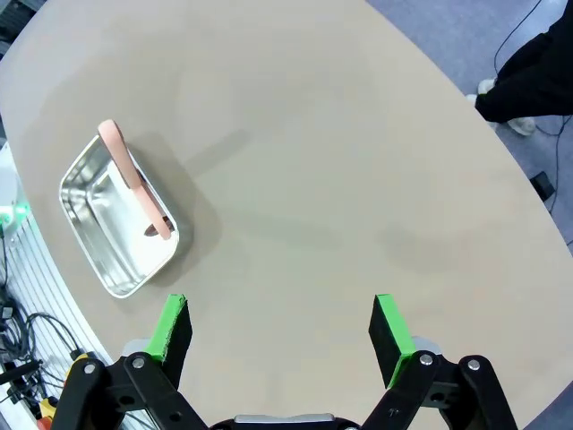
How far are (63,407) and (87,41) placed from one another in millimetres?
587

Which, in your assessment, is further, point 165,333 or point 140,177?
point 140,177

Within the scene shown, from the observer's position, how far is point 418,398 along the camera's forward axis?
7.7 centimetres

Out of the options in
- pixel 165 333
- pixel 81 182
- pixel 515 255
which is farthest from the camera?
pixel 81 182

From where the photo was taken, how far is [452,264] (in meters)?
0.334

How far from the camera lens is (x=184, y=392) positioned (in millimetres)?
382

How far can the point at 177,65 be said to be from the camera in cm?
39.3

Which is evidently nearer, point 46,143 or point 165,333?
point 165,333

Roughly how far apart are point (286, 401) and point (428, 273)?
23.1cm

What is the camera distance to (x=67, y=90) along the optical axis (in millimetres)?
427

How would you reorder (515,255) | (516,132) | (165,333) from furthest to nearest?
(516,132) → (515,255) → (165,333)

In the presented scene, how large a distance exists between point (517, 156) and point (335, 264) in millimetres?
1145

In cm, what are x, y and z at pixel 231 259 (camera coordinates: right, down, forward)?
(-6.6, 4.4, 37.5)

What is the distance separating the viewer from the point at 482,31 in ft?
3.509

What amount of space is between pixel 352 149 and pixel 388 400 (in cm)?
31.1

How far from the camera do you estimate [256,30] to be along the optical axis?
376mm

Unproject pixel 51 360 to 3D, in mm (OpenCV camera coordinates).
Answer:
(-573, 337, 586)

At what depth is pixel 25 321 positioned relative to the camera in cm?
59.9

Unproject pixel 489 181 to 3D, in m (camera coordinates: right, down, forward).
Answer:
(0.236, -0.047, 0.327)

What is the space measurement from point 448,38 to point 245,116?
3.999 ft

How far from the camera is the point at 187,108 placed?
388mm

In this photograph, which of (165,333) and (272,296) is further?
(272,296)

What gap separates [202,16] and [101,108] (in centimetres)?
20.2
